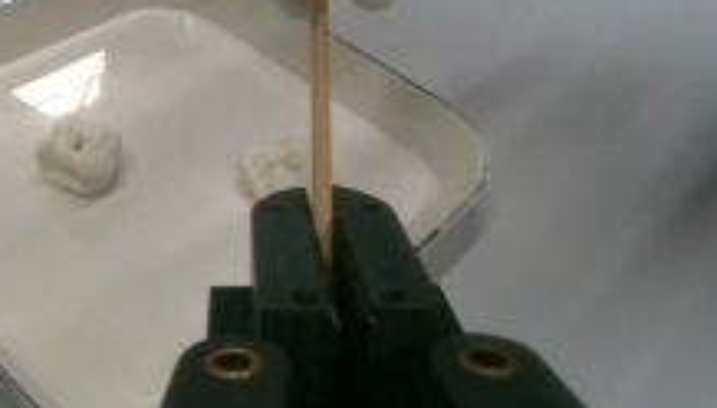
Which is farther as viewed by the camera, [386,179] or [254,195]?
[386,179]

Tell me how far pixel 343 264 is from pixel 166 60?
17.1 cm

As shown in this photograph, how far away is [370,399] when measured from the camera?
0.075 metres

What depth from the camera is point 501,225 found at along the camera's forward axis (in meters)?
0.223

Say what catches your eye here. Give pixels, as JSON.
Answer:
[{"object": "wooden skewer", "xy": [317, 60]}]

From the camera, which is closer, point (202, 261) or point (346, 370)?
point (346, 370)

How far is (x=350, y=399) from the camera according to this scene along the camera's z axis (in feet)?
0.263

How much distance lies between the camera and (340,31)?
11.00 inches

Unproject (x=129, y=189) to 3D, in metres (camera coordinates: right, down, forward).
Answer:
(-0.064, -0.004, 0.193)

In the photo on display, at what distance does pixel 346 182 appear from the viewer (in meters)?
0.218

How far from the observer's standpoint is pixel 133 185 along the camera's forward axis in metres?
0.194

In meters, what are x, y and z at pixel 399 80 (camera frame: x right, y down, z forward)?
(0.012, -0.039, 0.231)

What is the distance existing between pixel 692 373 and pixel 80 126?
17.5 centimetres

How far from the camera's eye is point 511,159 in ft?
0.809

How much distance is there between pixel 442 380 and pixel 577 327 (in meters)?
0.145

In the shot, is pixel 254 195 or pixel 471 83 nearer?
pixel 254 195

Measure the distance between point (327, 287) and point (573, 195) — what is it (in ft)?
0.568

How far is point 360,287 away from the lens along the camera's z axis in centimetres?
8.0
